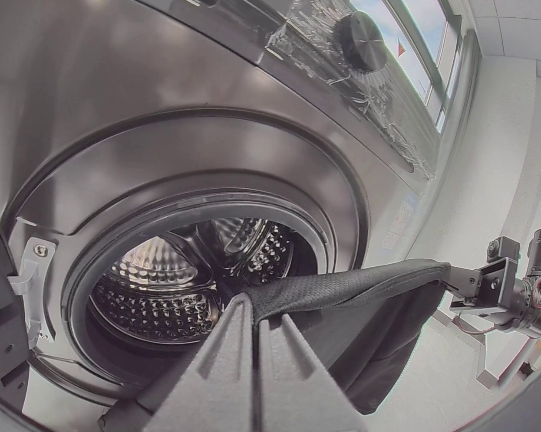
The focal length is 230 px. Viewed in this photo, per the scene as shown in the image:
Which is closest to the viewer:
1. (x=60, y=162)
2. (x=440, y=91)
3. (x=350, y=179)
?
(x=60, y=162)

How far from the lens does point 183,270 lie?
554 millimetres

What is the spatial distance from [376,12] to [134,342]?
1.846 m

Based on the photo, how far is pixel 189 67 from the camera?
11.8 cm

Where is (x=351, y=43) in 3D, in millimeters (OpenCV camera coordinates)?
(73, -143, 152)

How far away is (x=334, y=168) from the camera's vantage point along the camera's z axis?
22.9 cm

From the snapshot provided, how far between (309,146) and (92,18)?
0.195 m

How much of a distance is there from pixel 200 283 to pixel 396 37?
189.4 centimetres

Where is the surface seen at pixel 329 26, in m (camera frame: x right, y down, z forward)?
(0.054, -0.155, 0.144)

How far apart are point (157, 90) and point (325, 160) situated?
165mm

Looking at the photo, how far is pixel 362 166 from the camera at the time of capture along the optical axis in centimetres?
24.3

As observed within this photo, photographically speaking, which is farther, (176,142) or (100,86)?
(176,142)

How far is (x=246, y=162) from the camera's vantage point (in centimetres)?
18.1

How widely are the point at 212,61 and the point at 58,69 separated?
3.93 inches

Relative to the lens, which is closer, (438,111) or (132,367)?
(132,367)

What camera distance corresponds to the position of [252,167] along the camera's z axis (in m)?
0.185

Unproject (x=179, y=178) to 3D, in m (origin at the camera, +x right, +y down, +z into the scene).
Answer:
(-0.068, -0.027, 0.158)

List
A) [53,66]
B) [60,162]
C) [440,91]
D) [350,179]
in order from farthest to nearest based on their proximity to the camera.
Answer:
1. [440,91]
2. [350,179]
3. [60,162]
4. [53,66]

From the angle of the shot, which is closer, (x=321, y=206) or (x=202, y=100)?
(x=202, y=100)

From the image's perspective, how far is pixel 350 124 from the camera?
203 mm

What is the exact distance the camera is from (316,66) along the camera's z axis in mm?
155

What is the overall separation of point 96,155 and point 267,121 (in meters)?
0.129

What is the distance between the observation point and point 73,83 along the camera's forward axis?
88mm
